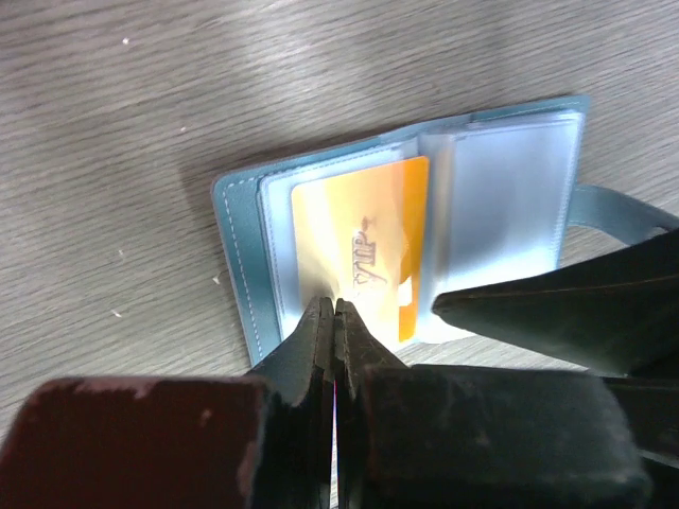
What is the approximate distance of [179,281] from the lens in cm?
14.4

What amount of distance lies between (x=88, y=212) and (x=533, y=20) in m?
0.166

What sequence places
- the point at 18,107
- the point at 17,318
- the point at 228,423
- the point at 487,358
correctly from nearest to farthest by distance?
1. the point at 228,423
2. the point at 18,107
3. the point at 17,318
4. the point at 487,358

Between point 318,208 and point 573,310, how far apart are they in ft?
0.295

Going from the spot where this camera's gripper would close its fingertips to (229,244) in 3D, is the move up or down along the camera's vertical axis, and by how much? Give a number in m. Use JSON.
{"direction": "up", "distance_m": 0.022}

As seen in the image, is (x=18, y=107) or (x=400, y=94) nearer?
(x=18, y=107)

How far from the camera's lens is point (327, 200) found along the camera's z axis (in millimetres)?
140

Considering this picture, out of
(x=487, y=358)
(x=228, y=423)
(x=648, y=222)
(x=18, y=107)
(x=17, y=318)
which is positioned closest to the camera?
(x=228, y=423)

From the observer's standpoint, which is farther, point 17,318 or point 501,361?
point 501,361

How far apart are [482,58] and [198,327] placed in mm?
143

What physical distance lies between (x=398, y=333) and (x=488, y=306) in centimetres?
4.4

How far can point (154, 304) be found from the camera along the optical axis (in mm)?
144

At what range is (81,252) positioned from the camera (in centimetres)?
12.8

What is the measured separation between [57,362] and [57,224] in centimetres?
5.1

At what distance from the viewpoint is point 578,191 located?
193mm

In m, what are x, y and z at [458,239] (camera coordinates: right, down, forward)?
(0.046, -0.007, 0.164)

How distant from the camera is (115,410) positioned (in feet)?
0.104

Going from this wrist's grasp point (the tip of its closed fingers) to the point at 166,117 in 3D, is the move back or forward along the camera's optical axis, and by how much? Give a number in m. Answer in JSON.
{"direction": "back", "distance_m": 0.029}

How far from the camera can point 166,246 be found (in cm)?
13.7

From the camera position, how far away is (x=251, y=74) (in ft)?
0.406

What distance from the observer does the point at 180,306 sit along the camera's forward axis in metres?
0.149

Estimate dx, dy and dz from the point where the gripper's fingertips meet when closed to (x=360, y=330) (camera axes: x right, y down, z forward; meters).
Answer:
(0.008, 0.001, -0.043)

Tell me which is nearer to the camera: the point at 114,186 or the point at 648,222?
the point at 114,186

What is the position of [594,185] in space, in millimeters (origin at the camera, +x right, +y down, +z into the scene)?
(125, -35, 203)

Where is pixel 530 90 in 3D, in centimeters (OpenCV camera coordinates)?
(7.6, -6.6, 16.5)

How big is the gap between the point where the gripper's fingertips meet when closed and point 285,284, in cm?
1.8

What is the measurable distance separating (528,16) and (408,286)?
110 mm
